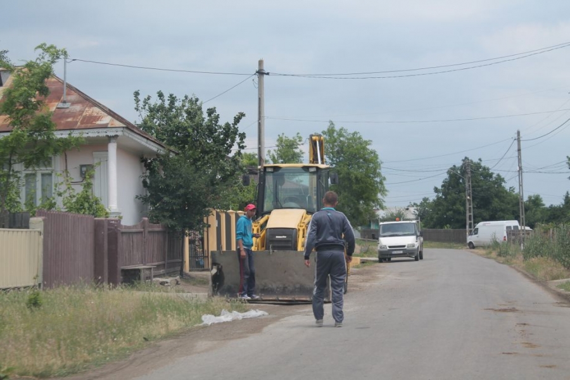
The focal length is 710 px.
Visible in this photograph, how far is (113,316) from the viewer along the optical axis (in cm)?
1032

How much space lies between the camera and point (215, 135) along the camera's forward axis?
81.4 ft

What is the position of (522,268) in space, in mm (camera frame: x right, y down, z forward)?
(8917, 2956, 26562)

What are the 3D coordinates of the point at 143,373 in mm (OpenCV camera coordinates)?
(-1482, 1920, 7418)

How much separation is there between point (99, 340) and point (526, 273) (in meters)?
18.4

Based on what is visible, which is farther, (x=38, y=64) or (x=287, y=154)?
(x=287, y=154)

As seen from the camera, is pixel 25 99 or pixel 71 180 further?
pixel 71 180

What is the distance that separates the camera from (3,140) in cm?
1495

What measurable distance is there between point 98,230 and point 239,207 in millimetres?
16932

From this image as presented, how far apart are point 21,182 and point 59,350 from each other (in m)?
11.7

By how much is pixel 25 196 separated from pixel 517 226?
42976 millimetres

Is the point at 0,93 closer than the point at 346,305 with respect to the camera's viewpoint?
No

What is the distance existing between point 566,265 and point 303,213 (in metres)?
9.82

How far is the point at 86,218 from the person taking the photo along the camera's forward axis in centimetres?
1611

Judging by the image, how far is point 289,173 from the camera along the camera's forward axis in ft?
54.5

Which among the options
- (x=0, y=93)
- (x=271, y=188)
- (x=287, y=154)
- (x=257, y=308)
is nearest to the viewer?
(x=257, y=308)

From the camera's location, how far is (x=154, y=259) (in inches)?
782

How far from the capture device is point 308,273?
13.9 metres

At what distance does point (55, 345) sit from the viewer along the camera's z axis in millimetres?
8516

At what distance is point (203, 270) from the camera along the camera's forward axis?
2508cm

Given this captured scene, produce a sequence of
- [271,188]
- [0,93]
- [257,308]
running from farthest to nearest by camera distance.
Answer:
1. [0,93]
2. [271,188]
3. [257,308]

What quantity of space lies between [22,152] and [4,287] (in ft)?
12.3

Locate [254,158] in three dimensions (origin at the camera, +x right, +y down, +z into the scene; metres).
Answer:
(-2.72, -2.78, 62.75)
